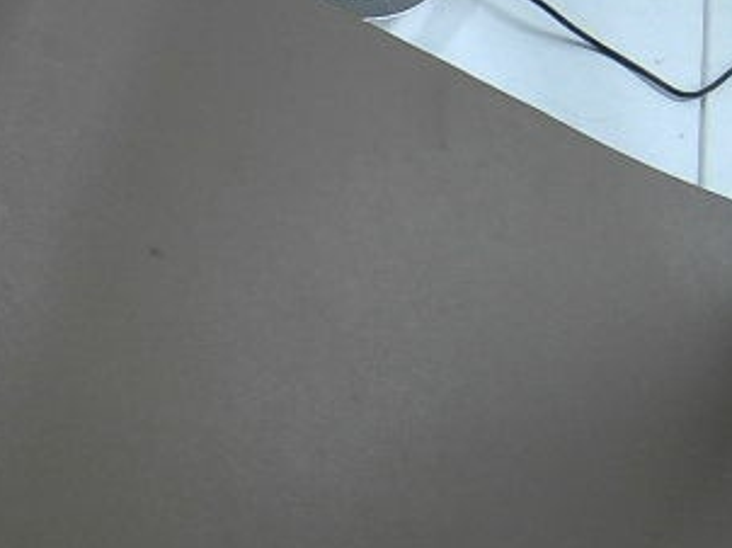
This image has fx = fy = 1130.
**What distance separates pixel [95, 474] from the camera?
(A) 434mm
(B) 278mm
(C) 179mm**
(B)

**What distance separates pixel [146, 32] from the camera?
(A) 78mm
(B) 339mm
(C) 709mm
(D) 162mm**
(B)

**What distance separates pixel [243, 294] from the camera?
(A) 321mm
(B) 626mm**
(A)

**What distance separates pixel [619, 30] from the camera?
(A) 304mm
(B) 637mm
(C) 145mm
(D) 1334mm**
(B)

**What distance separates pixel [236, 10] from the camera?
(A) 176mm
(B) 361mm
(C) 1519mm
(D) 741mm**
(B)

